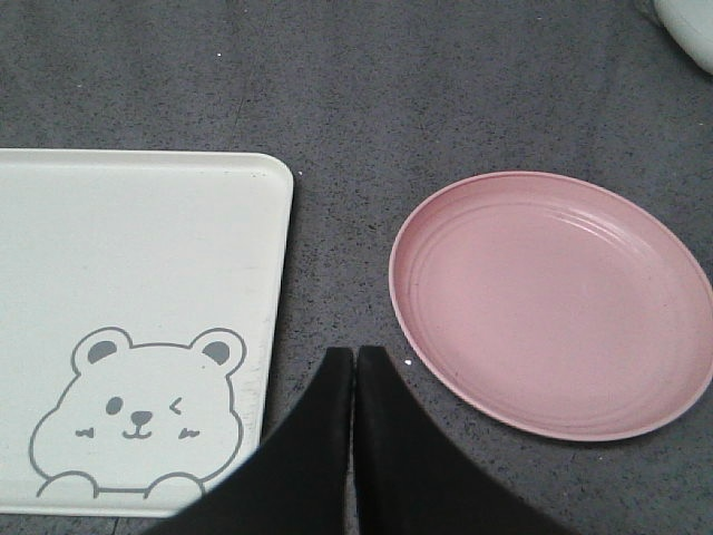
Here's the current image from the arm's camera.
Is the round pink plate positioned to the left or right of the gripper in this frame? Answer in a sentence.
That's right.
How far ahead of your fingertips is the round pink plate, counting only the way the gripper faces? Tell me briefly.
Still 222 mm.
